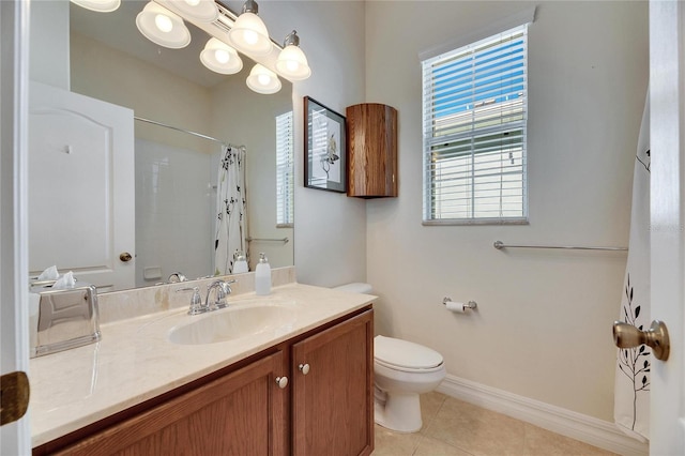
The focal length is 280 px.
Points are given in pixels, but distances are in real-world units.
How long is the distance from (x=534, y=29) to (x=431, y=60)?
0.59m

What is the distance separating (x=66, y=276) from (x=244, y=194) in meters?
0.76

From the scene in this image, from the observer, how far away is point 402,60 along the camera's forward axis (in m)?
2.07

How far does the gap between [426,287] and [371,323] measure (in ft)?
2.70

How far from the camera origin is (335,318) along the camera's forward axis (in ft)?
3.59

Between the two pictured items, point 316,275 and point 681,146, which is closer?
point 681,146

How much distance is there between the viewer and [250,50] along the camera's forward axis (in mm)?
1353

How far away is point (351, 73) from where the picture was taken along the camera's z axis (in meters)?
2.10

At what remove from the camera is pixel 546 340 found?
1.62m

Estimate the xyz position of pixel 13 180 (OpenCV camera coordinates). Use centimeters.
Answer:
(-35, -5, 30)

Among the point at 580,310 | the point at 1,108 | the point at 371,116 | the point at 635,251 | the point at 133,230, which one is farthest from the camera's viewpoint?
the point at 371,116

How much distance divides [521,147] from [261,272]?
5.38ft

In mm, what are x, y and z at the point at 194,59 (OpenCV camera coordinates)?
(-643, -731, 1234)

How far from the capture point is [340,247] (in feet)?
6.57

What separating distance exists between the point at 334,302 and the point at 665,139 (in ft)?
3.52

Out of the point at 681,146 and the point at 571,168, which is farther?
the point at 571,168

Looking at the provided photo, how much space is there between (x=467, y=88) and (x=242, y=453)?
84.8 inches

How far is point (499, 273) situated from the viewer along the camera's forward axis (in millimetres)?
1737

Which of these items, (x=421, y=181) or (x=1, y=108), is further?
(x=421, y=181)

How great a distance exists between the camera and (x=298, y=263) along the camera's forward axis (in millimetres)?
1682

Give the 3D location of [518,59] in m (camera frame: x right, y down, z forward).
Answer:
(1.04, -1.00, 1.69)

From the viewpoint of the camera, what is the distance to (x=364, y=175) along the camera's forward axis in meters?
1.96

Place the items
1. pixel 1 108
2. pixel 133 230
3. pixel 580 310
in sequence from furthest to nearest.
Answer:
pixel 580 310 → pixel 133 230 → pixel 1 108
